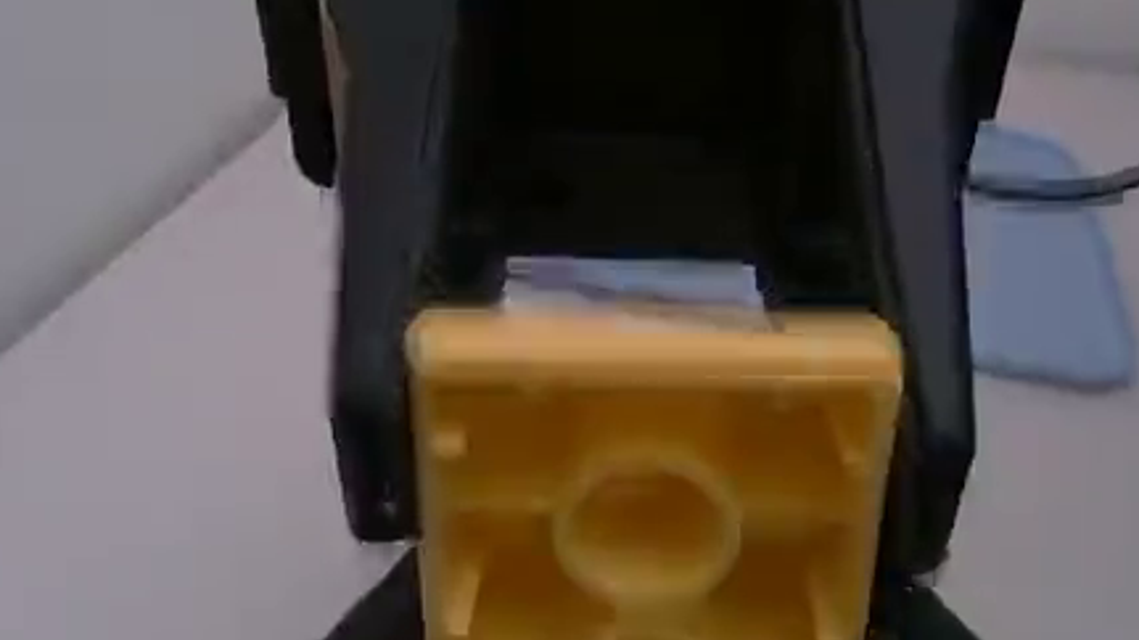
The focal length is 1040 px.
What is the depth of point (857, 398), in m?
0.066
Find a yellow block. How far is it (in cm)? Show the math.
Location: (651, 620)
Edge pixels: (421, 573), (873, 573)
Apparent size = 873 - 421 = 452 px
Real size ~ 3.1 cm
Depth = focal length * real size / apparent size = 1040 * 3.1 / 452 = 7.1 cm
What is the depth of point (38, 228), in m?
0.525
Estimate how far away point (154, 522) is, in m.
0.410
